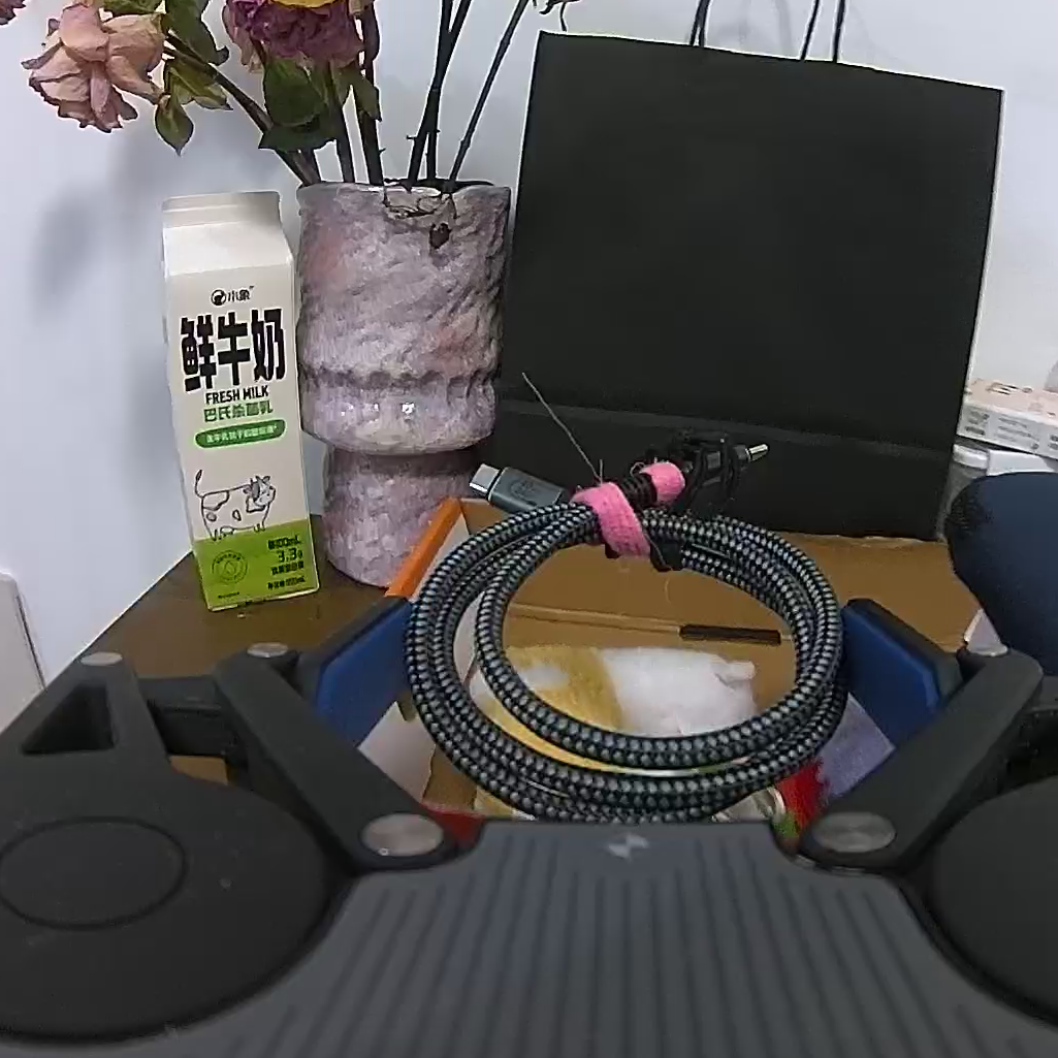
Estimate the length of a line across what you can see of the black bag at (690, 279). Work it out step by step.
True size ≈ 24.5 cm
Edges: (511, 257), (974, 316)
Apparent size = sqrt((974 - 511)^2 + (316 - 257)^2) = 467 px
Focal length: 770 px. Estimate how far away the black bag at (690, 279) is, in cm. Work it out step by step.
Depth = focal length * true size / apparent size = 770 * 24.5 / 467 = 40.4 cm
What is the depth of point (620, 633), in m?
0.423
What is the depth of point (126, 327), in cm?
52.3
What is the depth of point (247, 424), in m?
0.378
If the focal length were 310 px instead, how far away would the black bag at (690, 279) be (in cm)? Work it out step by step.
Depth = focal length * true size / apparent size = 310 * 24.5 / 467 = 16.3 cm
